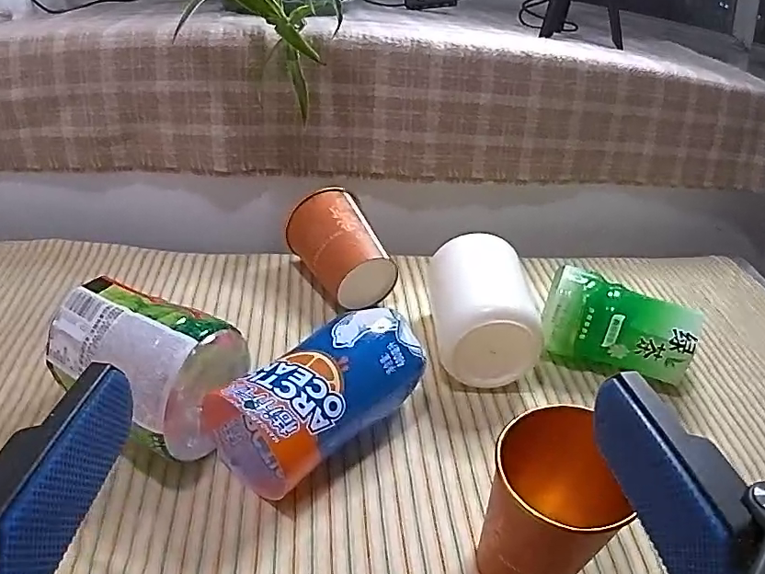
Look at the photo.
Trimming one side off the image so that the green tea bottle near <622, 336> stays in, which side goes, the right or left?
Left.
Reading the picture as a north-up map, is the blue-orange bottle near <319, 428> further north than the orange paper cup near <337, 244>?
No.
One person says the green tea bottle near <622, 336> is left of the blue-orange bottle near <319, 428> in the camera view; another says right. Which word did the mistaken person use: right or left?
Left.
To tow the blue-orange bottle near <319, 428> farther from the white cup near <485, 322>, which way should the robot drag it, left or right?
Left.
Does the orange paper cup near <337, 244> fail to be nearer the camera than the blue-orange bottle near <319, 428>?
Yes.
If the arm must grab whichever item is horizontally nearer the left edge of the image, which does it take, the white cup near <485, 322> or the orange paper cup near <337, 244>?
The orange paper cup.
